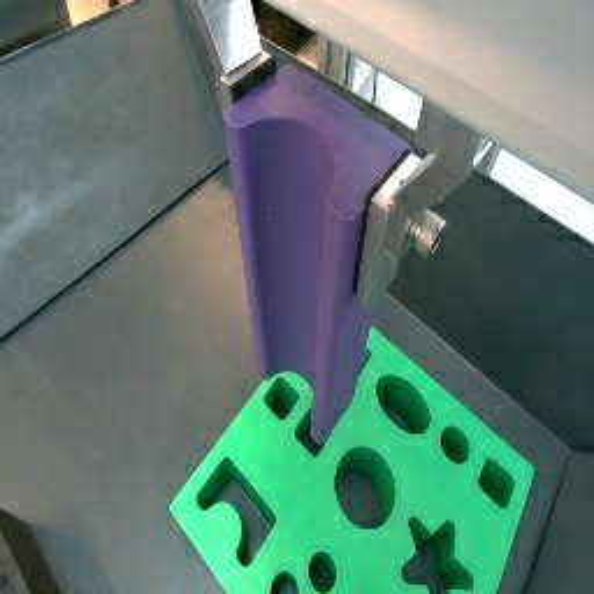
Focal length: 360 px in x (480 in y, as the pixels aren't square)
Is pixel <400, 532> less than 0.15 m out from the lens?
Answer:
No.
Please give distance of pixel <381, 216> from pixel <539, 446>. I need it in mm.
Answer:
384
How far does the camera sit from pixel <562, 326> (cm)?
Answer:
33.0
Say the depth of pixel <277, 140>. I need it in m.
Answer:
0.131
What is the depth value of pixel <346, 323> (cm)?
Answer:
14.2
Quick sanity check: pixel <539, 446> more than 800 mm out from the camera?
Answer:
No.
